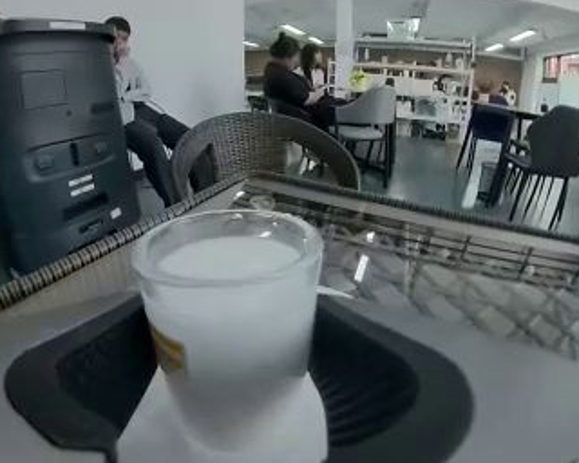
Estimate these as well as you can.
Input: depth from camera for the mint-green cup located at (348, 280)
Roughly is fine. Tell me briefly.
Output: The camera can't see the mint-green cup from here.
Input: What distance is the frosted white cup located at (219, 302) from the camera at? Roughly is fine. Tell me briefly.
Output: Depth: 6 cm.
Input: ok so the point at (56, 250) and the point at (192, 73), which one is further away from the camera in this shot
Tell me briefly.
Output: The point at (192, 73) lies farther out.
